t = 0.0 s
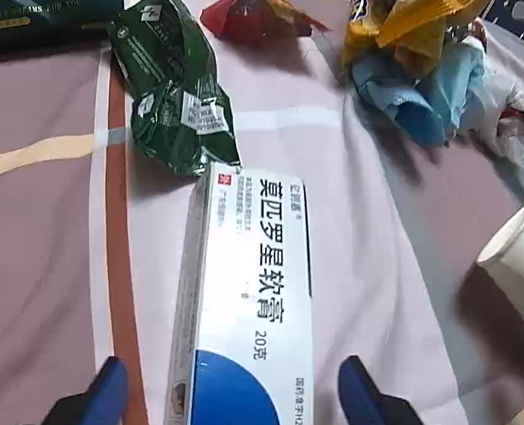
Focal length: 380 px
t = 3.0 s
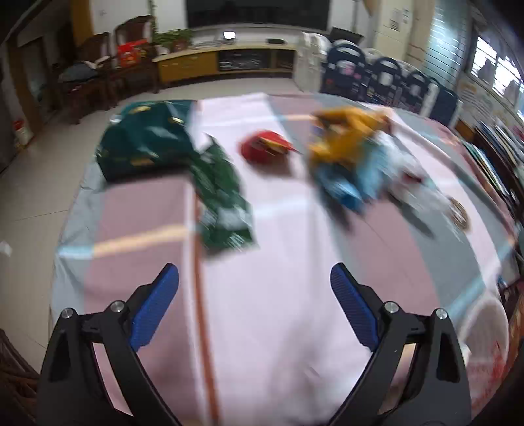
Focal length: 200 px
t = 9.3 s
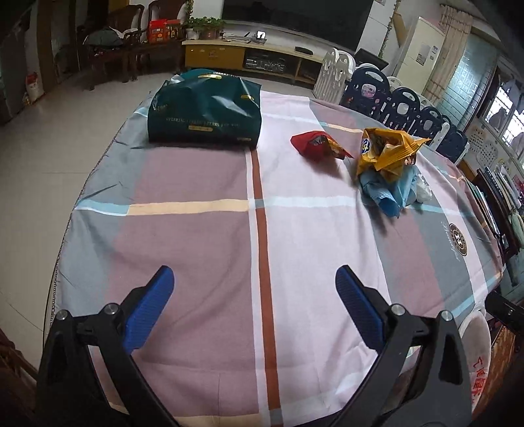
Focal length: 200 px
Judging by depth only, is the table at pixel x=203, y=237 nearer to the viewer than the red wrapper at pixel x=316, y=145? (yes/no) Yes
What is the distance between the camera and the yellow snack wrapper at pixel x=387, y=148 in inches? Roughly 8.3 inches
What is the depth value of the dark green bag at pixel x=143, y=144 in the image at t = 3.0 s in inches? Roughly 8.8 inches
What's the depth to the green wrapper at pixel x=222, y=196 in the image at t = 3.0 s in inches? Roughly 7.8 inches
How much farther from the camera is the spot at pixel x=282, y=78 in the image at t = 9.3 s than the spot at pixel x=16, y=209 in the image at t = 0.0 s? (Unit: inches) 69.4 inches
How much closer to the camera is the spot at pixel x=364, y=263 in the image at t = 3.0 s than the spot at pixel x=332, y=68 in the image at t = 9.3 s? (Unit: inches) 45.4 inches
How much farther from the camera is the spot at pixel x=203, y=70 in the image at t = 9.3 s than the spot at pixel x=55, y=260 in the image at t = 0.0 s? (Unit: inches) 3.4 inches
